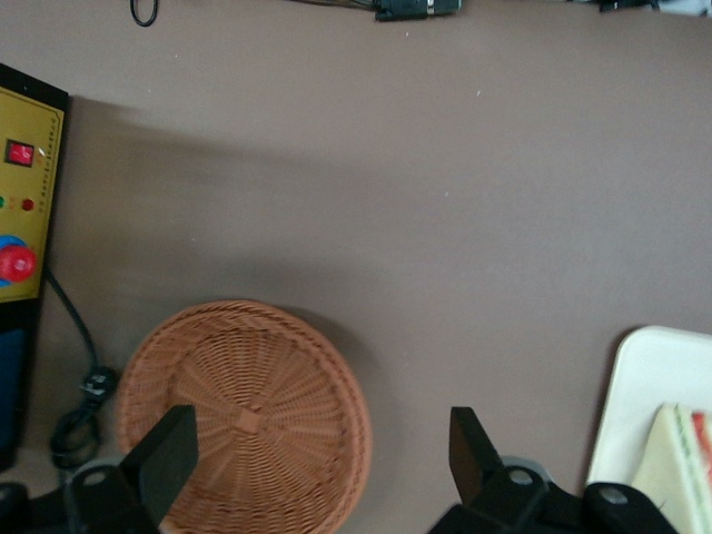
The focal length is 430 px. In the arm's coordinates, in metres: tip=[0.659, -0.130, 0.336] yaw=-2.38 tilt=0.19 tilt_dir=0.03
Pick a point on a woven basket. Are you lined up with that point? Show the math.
Woven basket: pixel (285, 434)
Spot straight below the gripper: (388, 308)
Offset right in the image ~ -0.120 m
Offset up in the image ~ -0.146 m
Image right, in the arm's axes = (cos(yaw), sin(yaw)) = (cos(-2.38), sin(-2.38)) = (-0.724, -0.690)
Image up, in the arm's axes = (-sin(yaw), cos(yaw)) = (0.690, -0.724)
Move = offset right * image right + offset up * image up = -0.120 * (-0.724, -0.690) + (-0.146) * (0.690, -0.724) = (-0.014, 0.189) m
Goal = tip + move = (0.659, -0.130) + (-0.014, 0.189) = (0.645, 0.059) m
Distance to move = sqrt((-0.014)**2 + 0.189**2) = 0.190 m
Lined up (within 0.02 m)? 0.190 >= 0.02, so no
